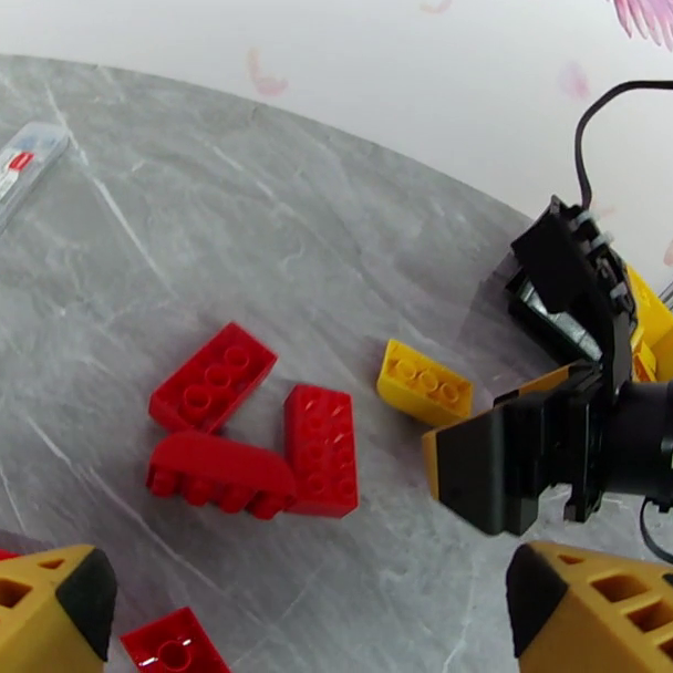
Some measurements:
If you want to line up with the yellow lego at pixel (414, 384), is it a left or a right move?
The yellow lego at pixel (414, 384)? right.
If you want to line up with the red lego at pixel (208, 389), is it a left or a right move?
The red lego at pixel (208, 389)? left.
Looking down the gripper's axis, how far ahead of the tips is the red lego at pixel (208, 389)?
Approximately 12.4 cm.
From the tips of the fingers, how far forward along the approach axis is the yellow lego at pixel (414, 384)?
17.2 cm more.
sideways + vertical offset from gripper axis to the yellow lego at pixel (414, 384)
It's 5.8 cm right and 6.0 cm down in the gripper's frame.
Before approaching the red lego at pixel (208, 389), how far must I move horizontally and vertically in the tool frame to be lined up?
To center the red lego at pixel (208, 389) on the tool axis, the gripper moves 5.1 cm left and 3.2 cm down.
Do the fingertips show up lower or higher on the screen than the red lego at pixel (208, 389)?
In the photo, the fingertips appear lower than the red lego at pixel (208, 389).
